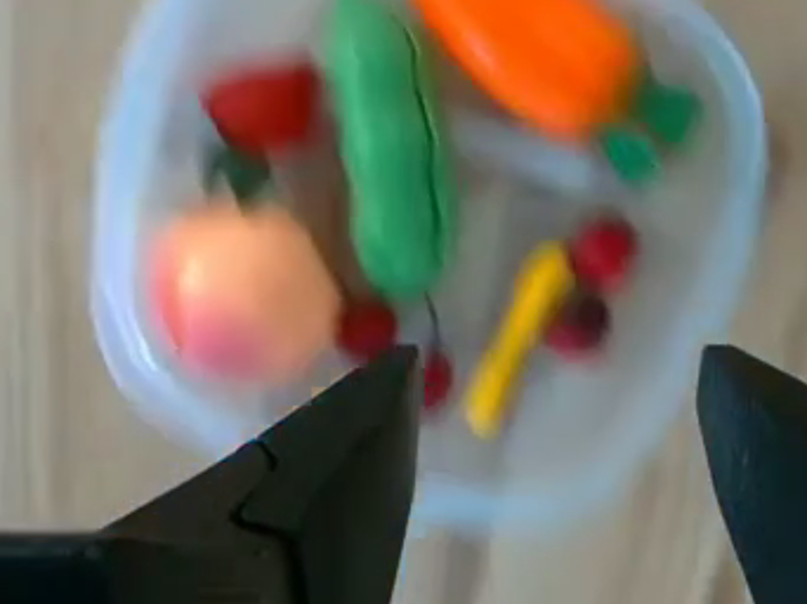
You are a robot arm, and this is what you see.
For a vector drawn from the orange carrot to the green pod in image coordinates, does its horizontal component point left or right?

left

Hauling the green pod over to the orange carrot, which side of the green pod is the trailing side, right or left?

left

